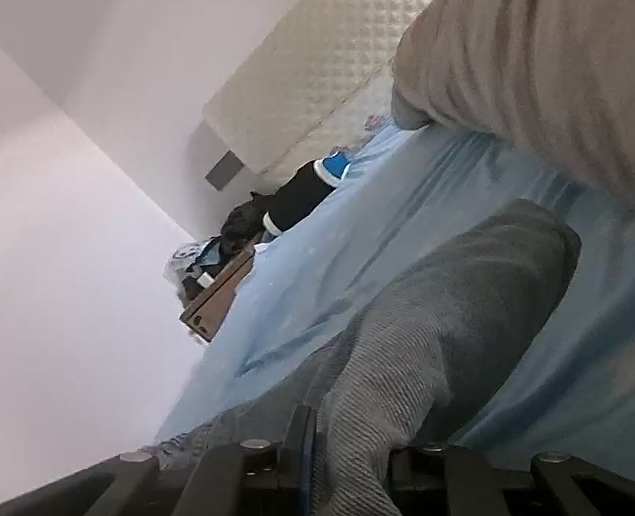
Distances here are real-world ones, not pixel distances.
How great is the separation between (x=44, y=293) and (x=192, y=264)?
59.5cm

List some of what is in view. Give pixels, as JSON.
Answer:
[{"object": "grey ribbed garment", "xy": [443, 334]}, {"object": "brown box", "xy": [218, 297]}]

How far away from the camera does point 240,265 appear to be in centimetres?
181.3

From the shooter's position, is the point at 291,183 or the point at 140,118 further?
the point at 140,118

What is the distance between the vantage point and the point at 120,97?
209.1 cm

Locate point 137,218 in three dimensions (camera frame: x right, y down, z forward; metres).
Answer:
(-0.724, -0.165, 2.152)

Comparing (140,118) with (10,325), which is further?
(140,118)

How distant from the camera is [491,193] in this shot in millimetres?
560

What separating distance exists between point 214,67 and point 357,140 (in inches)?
24.23

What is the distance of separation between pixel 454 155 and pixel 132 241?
1557 millimetres

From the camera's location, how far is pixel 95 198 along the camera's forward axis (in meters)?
2.038

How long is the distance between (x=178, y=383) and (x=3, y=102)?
1340 millimetres

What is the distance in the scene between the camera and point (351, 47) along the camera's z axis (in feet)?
5.631

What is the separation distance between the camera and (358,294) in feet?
2.151

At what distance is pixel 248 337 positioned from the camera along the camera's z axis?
973 millimetres

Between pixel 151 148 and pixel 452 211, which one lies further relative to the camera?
pixel 151 148

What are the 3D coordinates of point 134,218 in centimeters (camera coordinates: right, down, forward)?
(-73.4, -16.5, 213.4)

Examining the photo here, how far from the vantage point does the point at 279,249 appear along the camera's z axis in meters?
1.542
